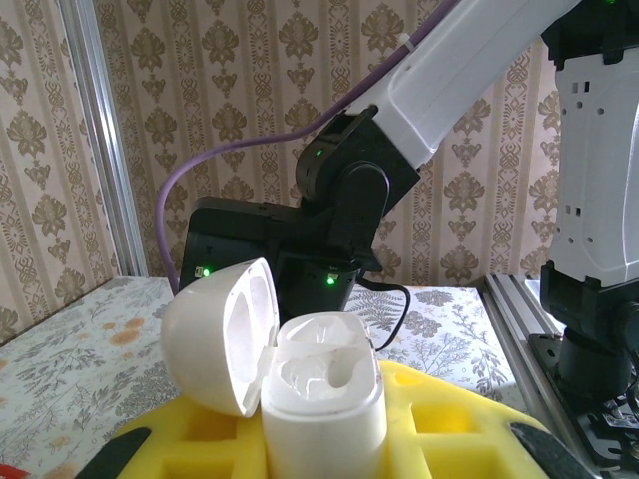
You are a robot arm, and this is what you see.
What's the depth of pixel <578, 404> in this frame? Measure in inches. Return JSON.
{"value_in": 15.4}
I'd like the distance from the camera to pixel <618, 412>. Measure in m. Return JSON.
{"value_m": 0.374}
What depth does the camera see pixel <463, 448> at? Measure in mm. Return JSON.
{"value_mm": 58}
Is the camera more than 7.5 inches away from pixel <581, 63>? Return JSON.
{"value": true}
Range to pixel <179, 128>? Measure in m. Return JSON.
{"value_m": 0.740}
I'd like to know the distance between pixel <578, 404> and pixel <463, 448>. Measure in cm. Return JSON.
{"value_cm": 43.3}
